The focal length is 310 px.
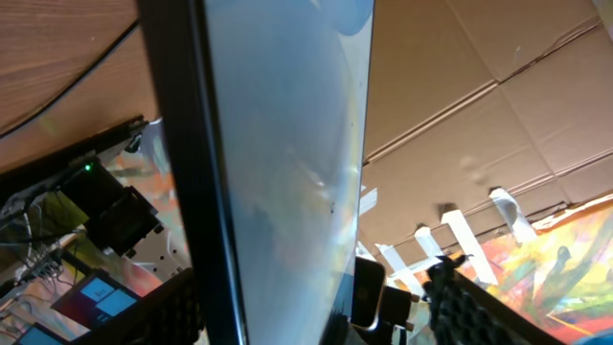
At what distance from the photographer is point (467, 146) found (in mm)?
856

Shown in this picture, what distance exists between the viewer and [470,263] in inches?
39.55

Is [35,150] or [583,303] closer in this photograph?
[35,150]

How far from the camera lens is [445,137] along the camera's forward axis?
86.3cm

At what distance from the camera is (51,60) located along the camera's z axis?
0.841 feet

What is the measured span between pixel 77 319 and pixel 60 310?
0.253 ft

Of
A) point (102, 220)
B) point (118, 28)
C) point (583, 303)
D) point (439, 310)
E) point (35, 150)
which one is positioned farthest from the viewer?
point (583, 303)

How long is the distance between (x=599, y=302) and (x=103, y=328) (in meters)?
1.323

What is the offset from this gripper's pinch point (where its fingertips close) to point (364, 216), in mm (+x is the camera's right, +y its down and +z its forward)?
(192, 111, 952)

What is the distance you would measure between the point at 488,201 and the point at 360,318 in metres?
0.870

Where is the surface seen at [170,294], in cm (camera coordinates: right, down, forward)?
(-3.4, 3.0, 7.6)

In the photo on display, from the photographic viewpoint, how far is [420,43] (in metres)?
0.768

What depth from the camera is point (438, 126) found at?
0.852m

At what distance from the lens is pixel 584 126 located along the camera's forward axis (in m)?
0.743

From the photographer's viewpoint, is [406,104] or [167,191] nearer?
[406,104]

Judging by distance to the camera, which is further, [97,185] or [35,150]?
[97,185]

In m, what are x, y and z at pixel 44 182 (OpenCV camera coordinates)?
(-0.333, 0.012, 0.390)

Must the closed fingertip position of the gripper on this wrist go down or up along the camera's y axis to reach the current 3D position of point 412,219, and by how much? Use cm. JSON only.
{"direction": "down", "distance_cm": 11.9}

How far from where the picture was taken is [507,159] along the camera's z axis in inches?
33.04

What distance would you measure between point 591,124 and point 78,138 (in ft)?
3.437

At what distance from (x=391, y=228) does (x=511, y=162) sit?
1.328ft

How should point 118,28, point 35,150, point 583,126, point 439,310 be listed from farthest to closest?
point 583,126 > point 35,150 > point 118,28 > point 439,310

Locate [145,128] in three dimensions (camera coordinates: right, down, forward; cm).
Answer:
(-31.0, -8.4, 59.1)

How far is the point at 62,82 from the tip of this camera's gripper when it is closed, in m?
0.331

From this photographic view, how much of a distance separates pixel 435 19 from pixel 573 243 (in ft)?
2.401

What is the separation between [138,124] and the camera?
546 mm

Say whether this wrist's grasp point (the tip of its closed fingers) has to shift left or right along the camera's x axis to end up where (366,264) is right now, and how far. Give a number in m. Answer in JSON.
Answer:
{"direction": "right", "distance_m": 0.040}
